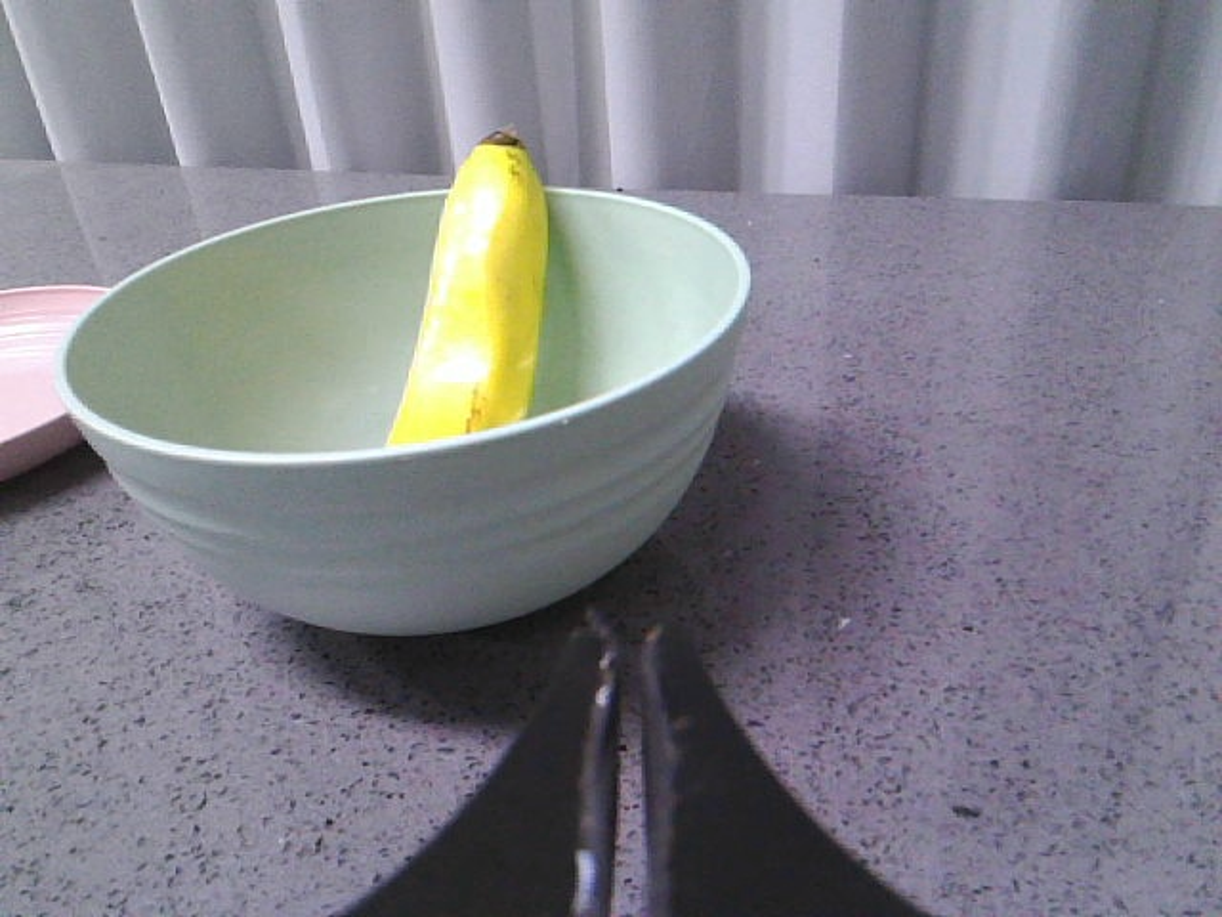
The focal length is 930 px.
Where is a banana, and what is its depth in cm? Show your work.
Position in the image: (478, 344)
Edges: (429, 282), (541, 309)
Apparent size = sqrt((541 - 429)**2 + (309 - 282)**2) = 115 px
Real size ~ 3.9 cm
Depth = focal length * real size / apparent size = 930 * 3.9 / 115 = 31.5 cm
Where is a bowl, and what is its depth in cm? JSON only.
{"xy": [231, 381], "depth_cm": 32.7}
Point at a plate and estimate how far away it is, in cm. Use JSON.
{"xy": [35, 314], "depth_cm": 49.0}
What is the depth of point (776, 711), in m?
0.250
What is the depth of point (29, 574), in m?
0.322
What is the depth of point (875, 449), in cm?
35.9
